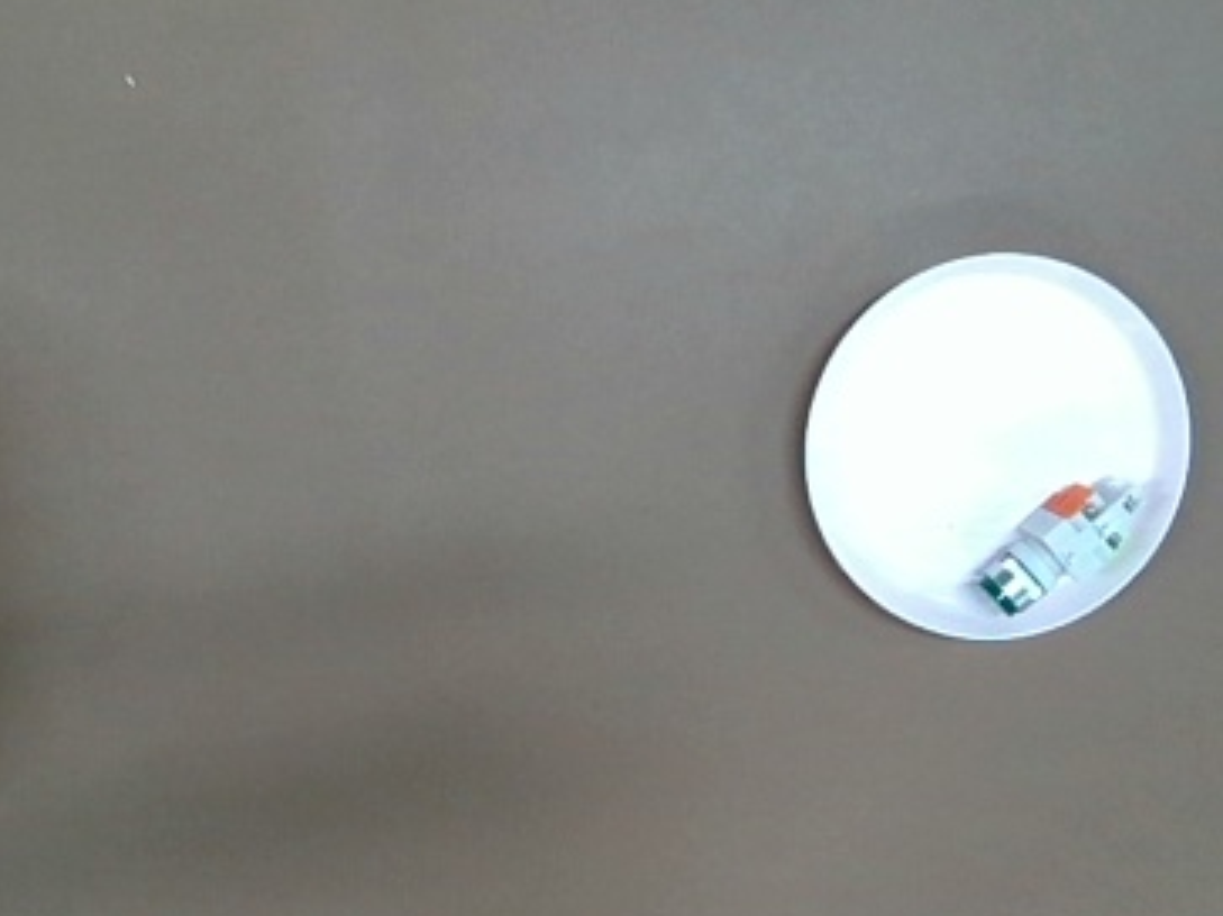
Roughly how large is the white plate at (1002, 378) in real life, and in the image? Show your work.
True span ≈ 18.4 cm
Edges: (997, 254), (997, 638)
Span in the image = 638 - 254 = 384 px
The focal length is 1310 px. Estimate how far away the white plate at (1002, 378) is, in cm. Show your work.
Distance = focal length * true span / span in the image = 1310 * 18.4 / 384 = 62.8 cm
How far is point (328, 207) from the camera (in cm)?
61.7
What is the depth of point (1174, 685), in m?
0.656
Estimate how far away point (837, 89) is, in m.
0.611
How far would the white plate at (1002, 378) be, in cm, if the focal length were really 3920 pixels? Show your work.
Distance = focal length * true span / span in the image = 3920 * 18.4 / 384 = 187.8 cm
